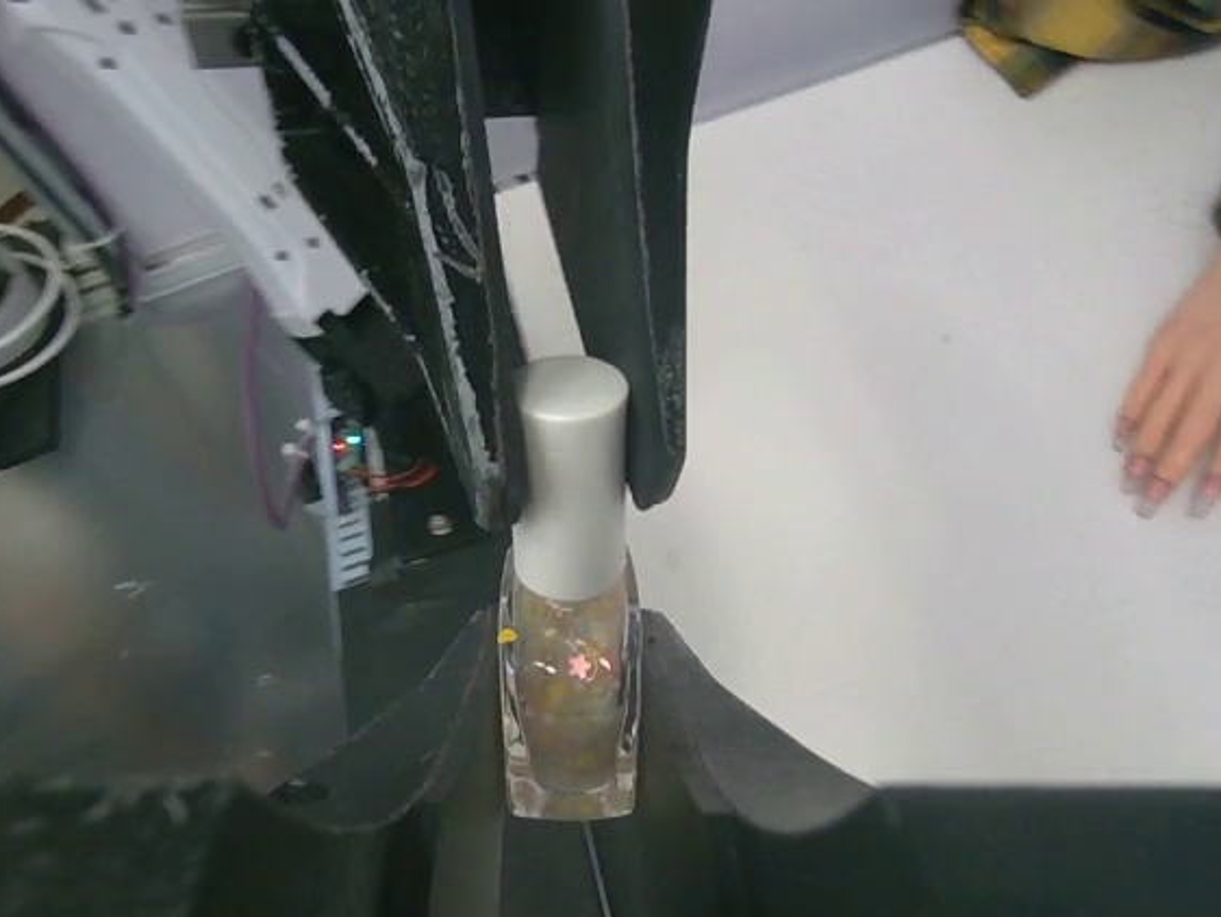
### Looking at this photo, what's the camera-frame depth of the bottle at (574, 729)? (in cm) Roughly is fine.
12

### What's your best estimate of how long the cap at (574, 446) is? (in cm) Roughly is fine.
3

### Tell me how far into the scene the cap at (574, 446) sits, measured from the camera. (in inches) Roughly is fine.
4

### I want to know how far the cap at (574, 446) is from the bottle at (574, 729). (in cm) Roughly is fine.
4

